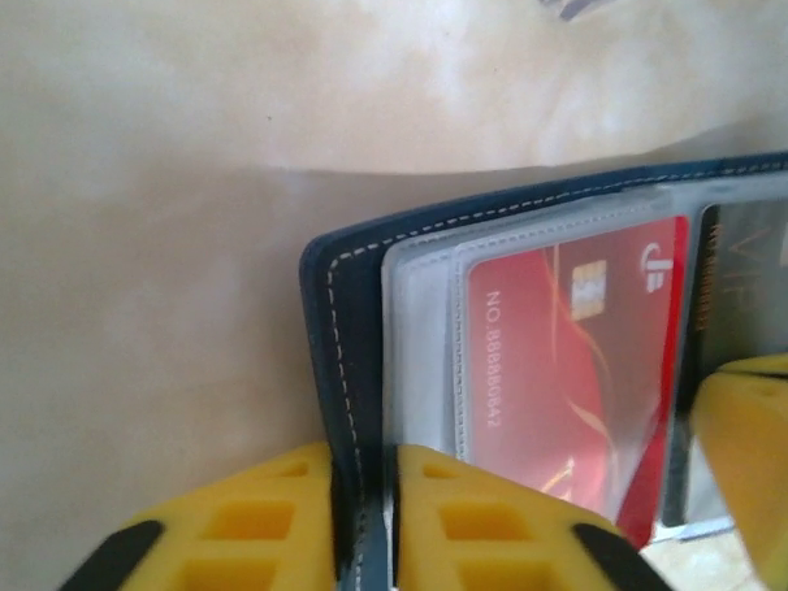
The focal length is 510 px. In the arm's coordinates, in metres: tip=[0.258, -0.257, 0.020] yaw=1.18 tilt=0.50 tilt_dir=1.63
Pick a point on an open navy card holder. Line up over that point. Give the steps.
Open navy card holder: pixel (342, 344)
Where the gripper would land: (367, 470)
Offset right in the picture ~ -0.007 m
Offset up in the picture ~ 0.026 m
Picture right, in the arm's axes = (cos(yaw), sin(yaw)) = (cos(1.18), sin(1.18)) = (0.381, 0.925)
Picture up, in the arm's axes = (-sin(yaw), cos(yaw)) = (-0.925, 0.381)
Move = offset right * picture right + offset up * picture up = -0.007 * (0.381, 0.925) + 0.026 * (-0.925, 0.381) = (-0.027, 0.003) m
Target = tip + move = (0.258, -0.257) + (-0.027, 0.003) = (0.231, -0.254) m
Distance to move = sqrt((-0.027)**2 + 0.003**2) = 0.027 m
Lined up before the move (within 0.02 m)? 0.027 >= 0.02, so no
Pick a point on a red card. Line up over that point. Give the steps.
Red card: pixel (567, 359)
Where the gripper would land: (367, 470)
Offset right in the picture ~ 0.040 m
Offset up in the picture ~ 0.018 m
Picture right, in the arm's axes = (cos(yaw), sin(yaw)) = (cos(1.18), sin(1.18)) = (0.381, 0.925)
Picture up, in the arm's axes = (-sin(yaw), cos(yaw)) = (-0.925, 0.381)
Move = offset right * picture right + offset up * picture up = 0.040 * (0.381, 0.925) + 0.018 * (-0.925, 0.381) = (-0.001, 0.044) m
Target = tip + move = (0.258, -0.257) + (-0.001, 0.044) = (0.257, -0.213) m
Distance to move = sqrt((-0.001)**2 + 0.044**2) = 0.044 m
Lined up before the move (within 0.02 m)? 0.044 >= 0.02, so no
